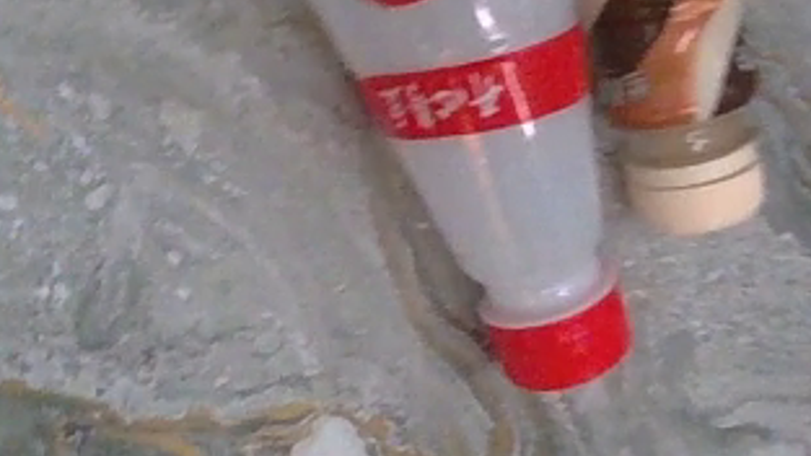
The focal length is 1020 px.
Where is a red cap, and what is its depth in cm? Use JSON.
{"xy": [566, 351], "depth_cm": 21.2}
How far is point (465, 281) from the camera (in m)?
0.231
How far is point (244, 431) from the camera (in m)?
0.202
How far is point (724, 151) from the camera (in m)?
0.233
